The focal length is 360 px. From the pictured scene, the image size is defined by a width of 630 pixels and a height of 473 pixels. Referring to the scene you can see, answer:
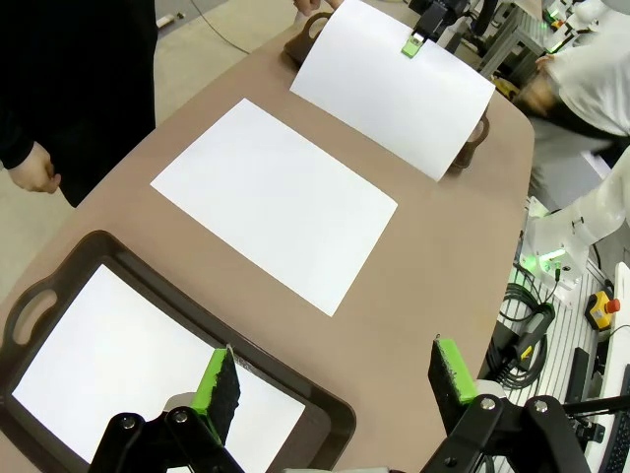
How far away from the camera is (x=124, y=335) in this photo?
14.17 inches

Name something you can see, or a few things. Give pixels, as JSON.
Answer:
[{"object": "white sleeve", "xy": [595, 73]}]

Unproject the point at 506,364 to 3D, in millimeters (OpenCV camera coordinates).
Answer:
(391, 248, 618)

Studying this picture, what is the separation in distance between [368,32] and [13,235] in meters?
1.54

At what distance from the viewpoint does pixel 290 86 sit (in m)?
0.57

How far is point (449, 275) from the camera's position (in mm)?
519

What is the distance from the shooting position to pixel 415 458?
1.315ft

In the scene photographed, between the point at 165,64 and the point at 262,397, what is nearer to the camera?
the point at 262,397

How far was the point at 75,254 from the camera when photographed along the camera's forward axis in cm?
35.6

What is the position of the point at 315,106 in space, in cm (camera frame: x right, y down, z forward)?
(0.3, -22.6, 56.9)

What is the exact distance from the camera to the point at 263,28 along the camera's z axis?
1.93 metres

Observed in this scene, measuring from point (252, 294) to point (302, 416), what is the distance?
0.525ft

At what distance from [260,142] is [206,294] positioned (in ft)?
0.78

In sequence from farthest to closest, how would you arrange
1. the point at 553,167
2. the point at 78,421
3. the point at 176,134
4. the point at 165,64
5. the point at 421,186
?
the point at 553,167 > the point at 165,64 > the point at 421,186 > the point at 176,134 > the point at 78,421

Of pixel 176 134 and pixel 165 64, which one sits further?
pixel 165 64

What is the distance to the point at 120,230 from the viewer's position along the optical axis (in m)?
0.41

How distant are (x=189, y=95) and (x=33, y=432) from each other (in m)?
1.67

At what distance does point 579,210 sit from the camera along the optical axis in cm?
67.0
